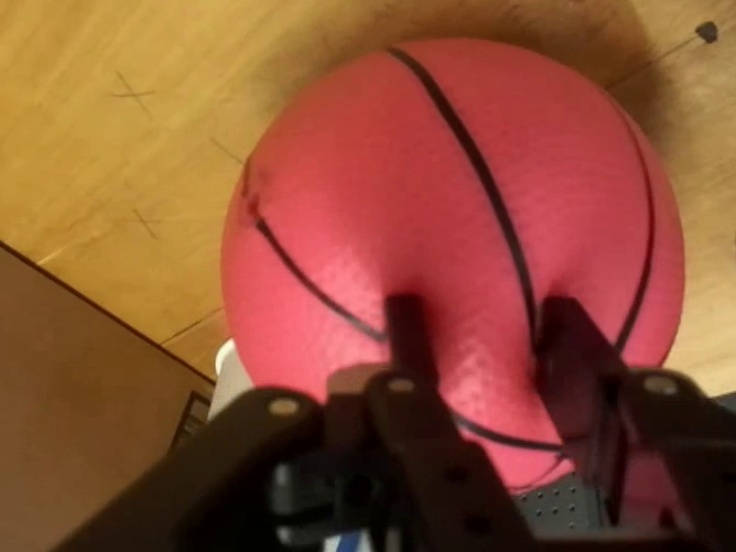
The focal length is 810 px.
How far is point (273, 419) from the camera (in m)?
0.12
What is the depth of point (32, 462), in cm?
33.1
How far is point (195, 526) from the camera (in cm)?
9.4
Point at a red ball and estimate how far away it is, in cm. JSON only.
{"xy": [454, 182], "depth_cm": 16.4}
